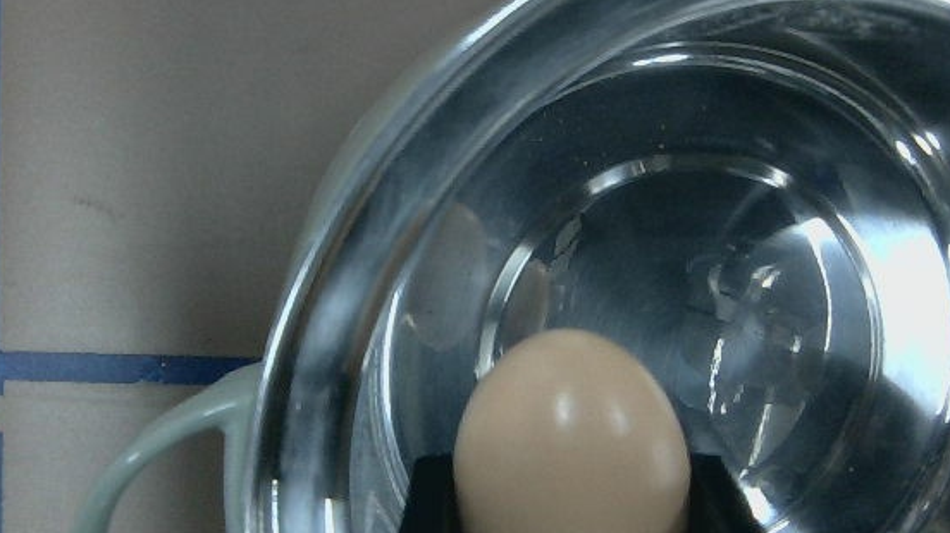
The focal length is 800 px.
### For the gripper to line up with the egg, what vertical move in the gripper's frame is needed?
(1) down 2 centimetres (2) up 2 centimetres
2

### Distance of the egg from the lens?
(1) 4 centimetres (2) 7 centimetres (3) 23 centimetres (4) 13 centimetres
4

